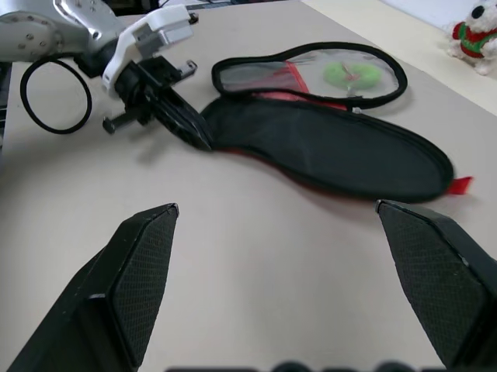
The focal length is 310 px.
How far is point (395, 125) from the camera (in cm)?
33.3
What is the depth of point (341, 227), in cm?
26.3
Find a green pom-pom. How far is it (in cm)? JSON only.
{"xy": [351, 75], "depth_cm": 44.0}
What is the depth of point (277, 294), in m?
0.221
